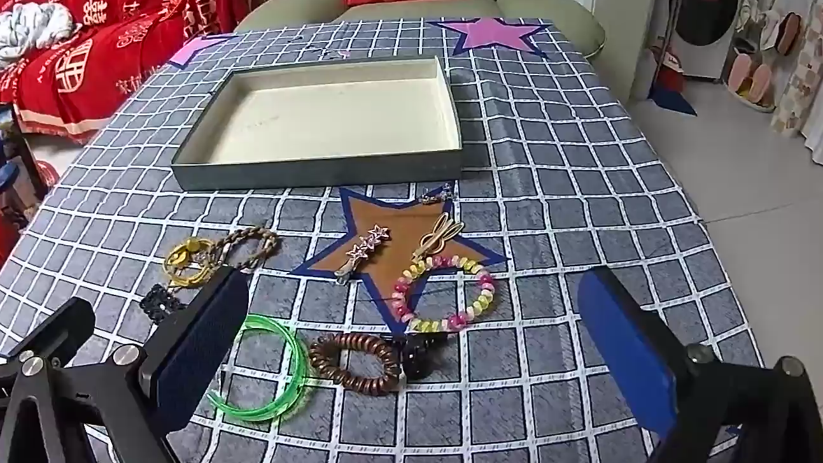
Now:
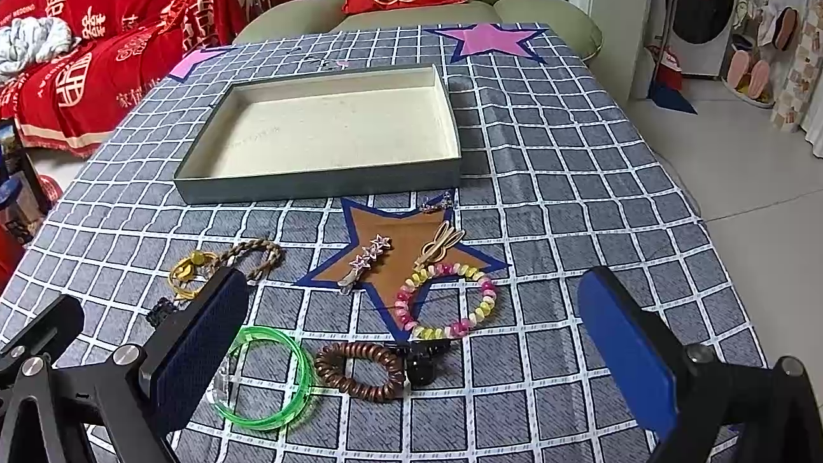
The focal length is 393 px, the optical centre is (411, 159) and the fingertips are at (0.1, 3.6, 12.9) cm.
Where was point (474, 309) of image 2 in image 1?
[472, 302]
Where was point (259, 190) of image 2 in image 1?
[256, 178]
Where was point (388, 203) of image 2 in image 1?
[387, 193]
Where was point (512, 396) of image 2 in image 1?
[509, 392]
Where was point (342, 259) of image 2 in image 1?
[339, 249]
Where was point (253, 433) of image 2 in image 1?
[244, 424]
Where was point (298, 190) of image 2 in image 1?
[296, 178]
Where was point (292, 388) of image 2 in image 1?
[286, 379]
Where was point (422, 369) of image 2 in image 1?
[418, 362]
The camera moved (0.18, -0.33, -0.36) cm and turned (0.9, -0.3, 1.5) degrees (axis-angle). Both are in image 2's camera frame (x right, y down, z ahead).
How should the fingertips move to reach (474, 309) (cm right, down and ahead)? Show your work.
Same point in image 1: (472, 302)
Lens distortion: small
Without the rotation = (472, 302) rotated by (-0.9, 0.3, -1.5) degrees = (478, 307)
Disparity in x = 478 − 474 = 4 px, too small to triangulate
Estimated depth ≈ 26.7 cm
Right of the camera ≈ 4.6 cm
Down from the camera ≈ 10.9 cm
Offset = (right, down, depth) − fingertips = (4.6, 10.9, 26.7) − (0.1, 3.6, 12.9) = (4.5, 7.3, 13.8) cm
Between the fingers? no
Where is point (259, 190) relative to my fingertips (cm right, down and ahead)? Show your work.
Same point in image 1: (256, 178)
Lens distortion: small
Without the rotation = (256, 178) rotated by (-0.9, 0.3, -1.5) degrees = (259, 188)
Disparity in y = 188 − 190 = -2 px, too small to triangulate
Estimated depth ≈ 35.3 cm
Right of the camera ≈ -14.5 cm
Down from the camera ≈ 3.0 cm
Offset = (right, down, depth) − fingertips = (-14.5, 3.0, 35.3) − (0.1, 3.6, 12.9) = (-14.6, -0.6, 22.4) cm
Between the fingers? no
